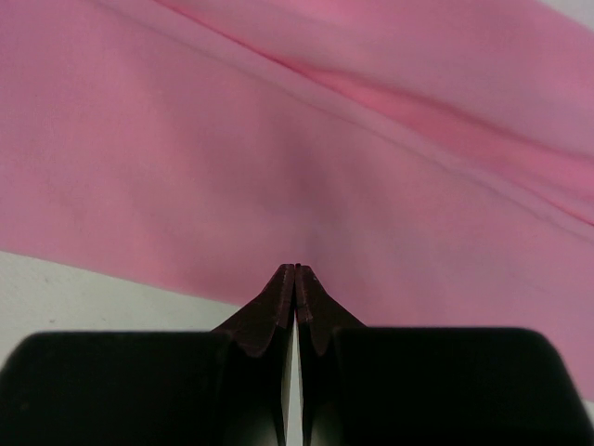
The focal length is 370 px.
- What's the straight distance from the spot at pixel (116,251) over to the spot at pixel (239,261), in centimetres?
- The distance is about 5.9 cm.
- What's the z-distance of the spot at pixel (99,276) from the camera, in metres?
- About 0.178 m from the camera.
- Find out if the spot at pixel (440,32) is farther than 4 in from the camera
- Yes.
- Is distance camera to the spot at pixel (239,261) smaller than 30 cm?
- Yes.
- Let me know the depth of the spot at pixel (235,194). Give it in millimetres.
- It's 169 mm away.
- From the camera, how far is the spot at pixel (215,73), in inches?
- Approximately 6.0 in.
